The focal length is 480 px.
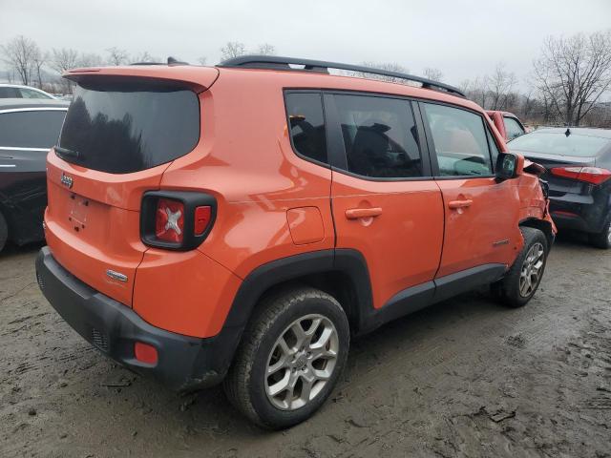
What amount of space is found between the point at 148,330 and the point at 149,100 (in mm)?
1055

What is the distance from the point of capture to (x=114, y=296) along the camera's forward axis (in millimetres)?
2176

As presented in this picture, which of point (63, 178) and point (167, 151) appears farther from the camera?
point (63, 178)

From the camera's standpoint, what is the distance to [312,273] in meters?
2.42

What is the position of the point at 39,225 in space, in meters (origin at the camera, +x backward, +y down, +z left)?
(-5.02, -0.04, 2.80)

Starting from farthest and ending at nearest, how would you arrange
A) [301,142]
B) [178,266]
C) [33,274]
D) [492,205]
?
[33,274] > [492,205] > [301,142] > [178,266]

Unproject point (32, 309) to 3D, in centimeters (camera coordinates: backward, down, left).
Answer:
(-381, 65, 218)

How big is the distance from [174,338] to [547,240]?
382cm

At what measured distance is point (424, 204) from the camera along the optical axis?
115 inches

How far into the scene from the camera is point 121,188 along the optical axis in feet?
6.87

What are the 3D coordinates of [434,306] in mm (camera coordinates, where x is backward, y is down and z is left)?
(-4258, 696, -1158)

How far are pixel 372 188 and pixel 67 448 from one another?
2.03 metres

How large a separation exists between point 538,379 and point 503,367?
22 centimetres

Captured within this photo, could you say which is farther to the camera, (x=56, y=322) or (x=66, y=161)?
(x=56, y=322)

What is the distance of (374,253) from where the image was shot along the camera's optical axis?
266 centimetres

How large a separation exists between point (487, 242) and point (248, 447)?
2.26 metres

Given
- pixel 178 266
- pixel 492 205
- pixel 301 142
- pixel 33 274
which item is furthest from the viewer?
pixel 33 274

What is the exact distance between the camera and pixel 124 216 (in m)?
2.10

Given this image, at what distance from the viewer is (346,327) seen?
2619mm

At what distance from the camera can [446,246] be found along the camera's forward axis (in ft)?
10.4

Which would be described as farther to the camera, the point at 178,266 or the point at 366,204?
the point at 366,204

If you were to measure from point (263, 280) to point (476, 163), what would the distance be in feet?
7.10

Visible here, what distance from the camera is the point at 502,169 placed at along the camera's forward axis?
361 cm
